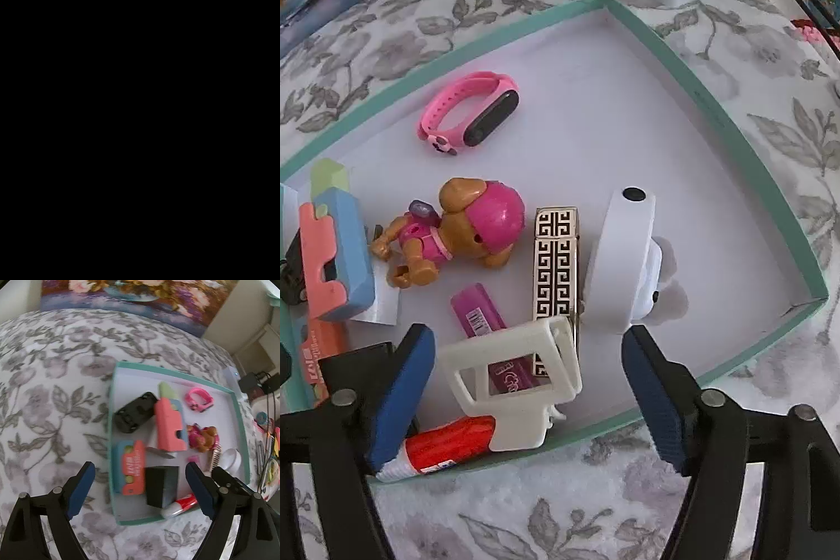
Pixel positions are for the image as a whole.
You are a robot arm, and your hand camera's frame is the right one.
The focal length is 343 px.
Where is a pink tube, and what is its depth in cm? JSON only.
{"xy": [477, 317], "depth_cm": 16.4}
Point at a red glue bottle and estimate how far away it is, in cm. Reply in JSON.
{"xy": [446, 450], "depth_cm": 13.0}
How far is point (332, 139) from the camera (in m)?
0.22
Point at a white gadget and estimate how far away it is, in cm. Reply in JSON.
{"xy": [621, 259], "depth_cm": 12.0}
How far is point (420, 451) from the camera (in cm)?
13.0
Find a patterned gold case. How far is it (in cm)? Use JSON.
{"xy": [556, 259], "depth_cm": 15.7}
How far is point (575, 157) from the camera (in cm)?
18.8
